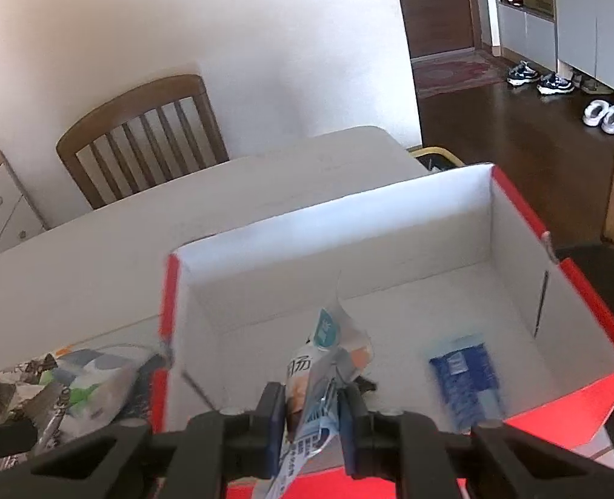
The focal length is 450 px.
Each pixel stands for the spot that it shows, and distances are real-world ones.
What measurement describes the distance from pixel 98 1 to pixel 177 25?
0.789 feet

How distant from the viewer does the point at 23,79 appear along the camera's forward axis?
1064mm

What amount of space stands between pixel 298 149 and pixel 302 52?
69.3 cm

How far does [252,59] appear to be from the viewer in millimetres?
1205

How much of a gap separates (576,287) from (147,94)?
1166 mm

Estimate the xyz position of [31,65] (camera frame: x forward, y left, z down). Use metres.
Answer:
(1.048, 0.790, -0.546)

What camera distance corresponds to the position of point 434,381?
33.1cm

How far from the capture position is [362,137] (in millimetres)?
651

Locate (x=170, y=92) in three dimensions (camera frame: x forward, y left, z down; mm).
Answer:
(1145, 372, -434)

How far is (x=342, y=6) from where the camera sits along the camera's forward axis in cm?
115.1

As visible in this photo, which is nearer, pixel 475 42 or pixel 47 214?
pixel 47 214

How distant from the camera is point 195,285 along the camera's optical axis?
381 millimetres

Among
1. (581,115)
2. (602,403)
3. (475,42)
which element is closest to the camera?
(602,403)

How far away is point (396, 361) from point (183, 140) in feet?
3.593

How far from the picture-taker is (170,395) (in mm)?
265

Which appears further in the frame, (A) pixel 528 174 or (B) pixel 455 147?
(B) pixel 455 147

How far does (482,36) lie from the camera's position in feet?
9.064

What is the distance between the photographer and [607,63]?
5.716 ft

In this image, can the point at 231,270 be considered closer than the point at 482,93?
Yes

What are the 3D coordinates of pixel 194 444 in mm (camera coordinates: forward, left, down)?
(77, 21, 36)

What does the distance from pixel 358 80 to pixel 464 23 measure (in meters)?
2.072

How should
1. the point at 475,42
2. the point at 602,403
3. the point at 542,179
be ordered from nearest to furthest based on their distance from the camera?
the point at 602,403, the point at 542,179, the point at 475,42

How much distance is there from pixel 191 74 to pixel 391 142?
2.469 ft
